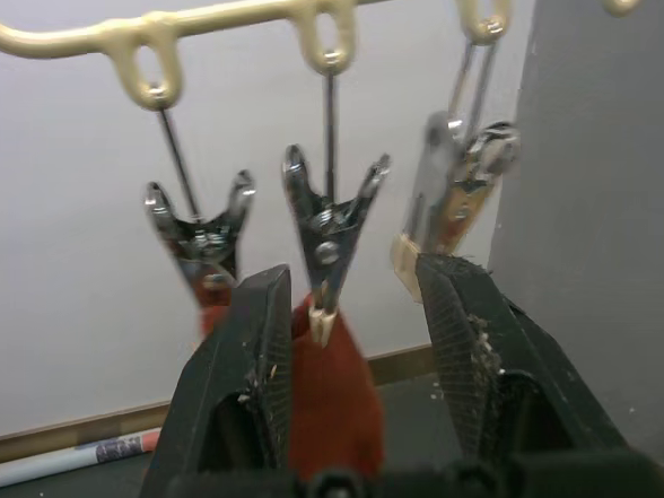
- the surface at (638, 487) → the surface at (113, 424) length: 1.111m.
- depth of the surface at (638, 487): 0.048m.
- greater camera distance (the surface at (228, 360), the surface at (125, 451)): The surface at (125, 451).
